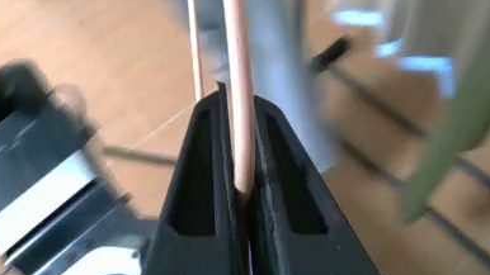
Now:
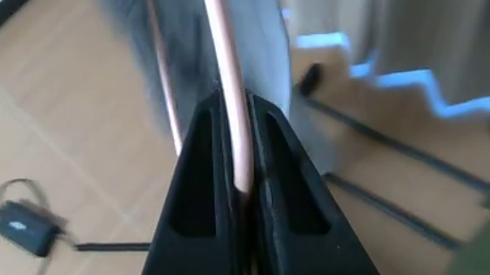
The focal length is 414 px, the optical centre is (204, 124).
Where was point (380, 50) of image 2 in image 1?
[406, 34]
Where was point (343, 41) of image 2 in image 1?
[377, 20]
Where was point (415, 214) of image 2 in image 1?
[401, 179]
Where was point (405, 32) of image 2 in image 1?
[430, 16]
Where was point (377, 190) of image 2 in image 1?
[373, 153]
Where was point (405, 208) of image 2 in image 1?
[393, 172]
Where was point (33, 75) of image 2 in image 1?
[96, 3]
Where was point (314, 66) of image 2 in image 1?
[344, 38]
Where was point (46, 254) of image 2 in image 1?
hidden
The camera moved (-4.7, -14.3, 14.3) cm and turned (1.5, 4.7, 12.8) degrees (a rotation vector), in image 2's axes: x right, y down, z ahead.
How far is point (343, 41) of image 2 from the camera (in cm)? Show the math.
In image 1: (377, 20)
Lens distortion: small
Without the rotation = (377, 20) rotated by (-1.5, -4.7, -12.8) degrees = (313, 3)
Shift in y = 3 - 41 = -38 px
Pixels from centre = 3 - 124 = -121 px
Depth = (focal length * move down - pixels from centre * move ahead) / shift = (414 * (-14.3) - (-121) * 14.3) / (-38) = (-5920.2 - (-1730.3)) / (-38) = -4189.9 / (-38) = 110.3 cm
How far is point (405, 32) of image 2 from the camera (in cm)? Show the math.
In image 1: (430, 16)
Lens distortion: small
Without the rotation = (430, 16) rotated by (-1.5, -4.7, -12.8) degrees = (360, -10)
Shift in x = 360 - 405 = -45 px
Pixels from centre = 360 - 204 = 156 px
Depth = (focal length * move right - pixels from centre * move ahead) / shift = (414 * (-4.7) - 156 * 14.3) / (-45) = (-1945.8 - 2230.8) / (-45) = -4176.6 / (-45) = 92.8 cm
